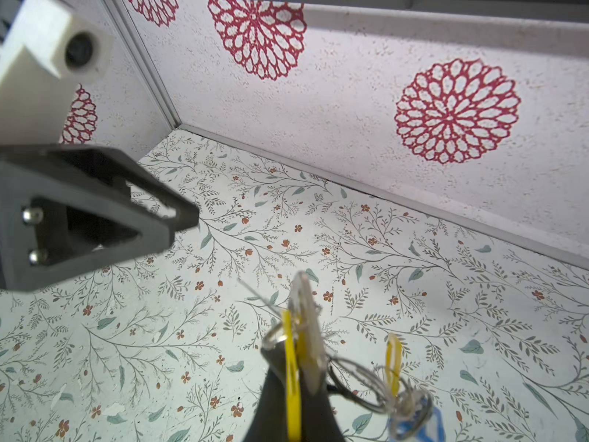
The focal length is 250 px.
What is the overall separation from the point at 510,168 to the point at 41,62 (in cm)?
56.0

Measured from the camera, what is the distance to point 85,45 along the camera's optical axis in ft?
0.454

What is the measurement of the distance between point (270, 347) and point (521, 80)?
442 millimetres

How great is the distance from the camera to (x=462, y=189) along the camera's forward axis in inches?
18.67

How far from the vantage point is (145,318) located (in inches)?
17.26

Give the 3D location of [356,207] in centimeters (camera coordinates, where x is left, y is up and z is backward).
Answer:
(-13.0, 2.7, -51.9)

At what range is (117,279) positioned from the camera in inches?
19.11

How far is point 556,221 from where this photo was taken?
42.6 centimetres

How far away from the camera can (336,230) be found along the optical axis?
1.623 feet

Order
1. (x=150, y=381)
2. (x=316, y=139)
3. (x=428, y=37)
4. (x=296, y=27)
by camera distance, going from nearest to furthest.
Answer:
(x=428, y=37)
(x=150, y=381)
(x=296, y=27)
(x=316, y=139)

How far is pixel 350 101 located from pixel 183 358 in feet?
1.657

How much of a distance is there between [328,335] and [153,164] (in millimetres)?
600

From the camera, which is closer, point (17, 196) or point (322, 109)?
point (17, 196)

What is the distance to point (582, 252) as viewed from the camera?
0.430 m

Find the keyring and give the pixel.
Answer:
(303, 302)

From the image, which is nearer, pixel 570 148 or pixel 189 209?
pixel 189 209

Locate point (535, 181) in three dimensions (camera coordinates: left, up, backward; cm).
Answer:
(-39.2, 6.1, -39.7)

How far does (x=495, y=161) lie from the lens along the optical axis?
1.340ft

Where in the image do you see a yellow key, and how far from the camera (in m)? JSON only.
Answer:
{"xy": [292, 382], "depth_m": 0.072}
